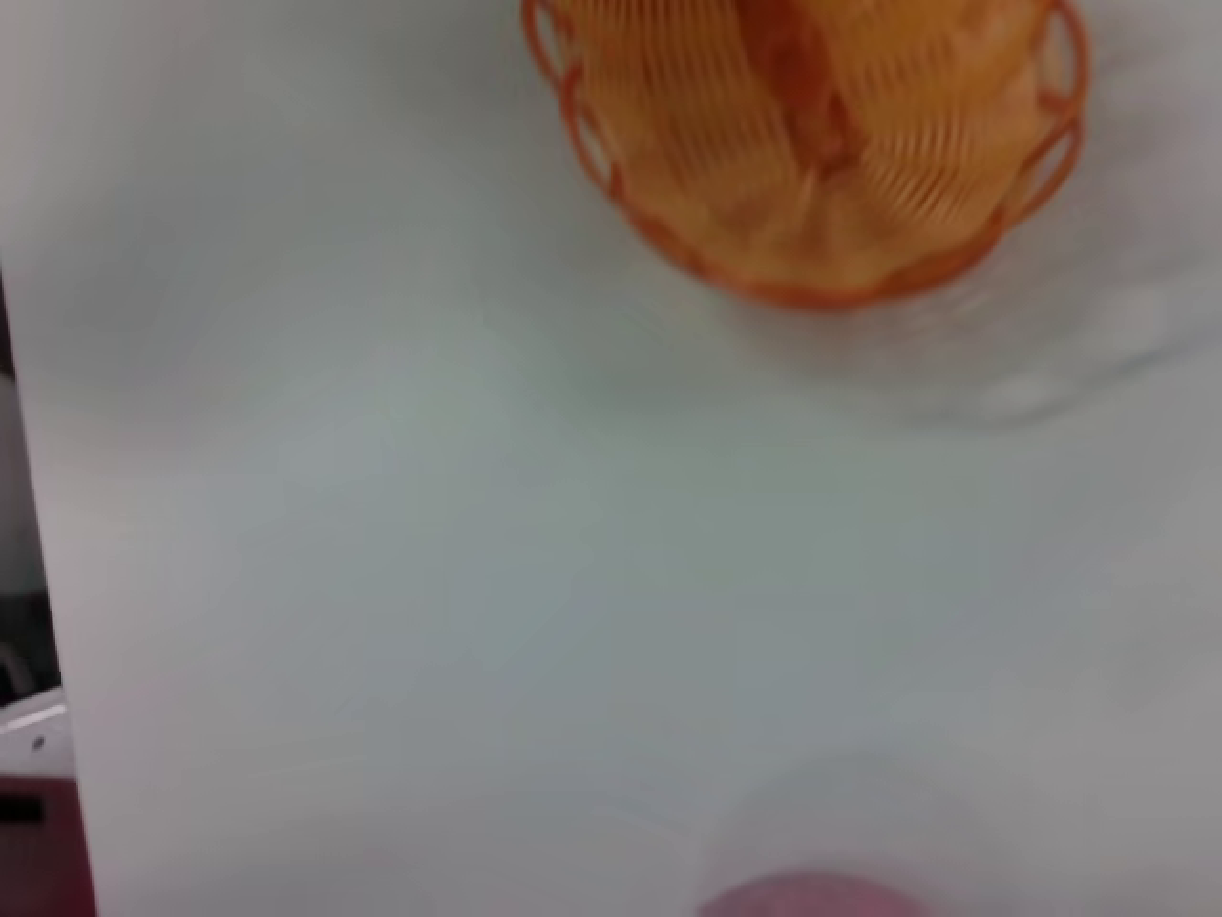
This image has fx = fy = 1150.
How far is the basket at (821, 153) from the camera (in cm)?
29.9
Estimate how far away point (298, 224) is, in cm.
33.4
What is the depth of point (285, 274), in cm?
33.0
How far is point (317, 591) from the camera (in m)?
0.297
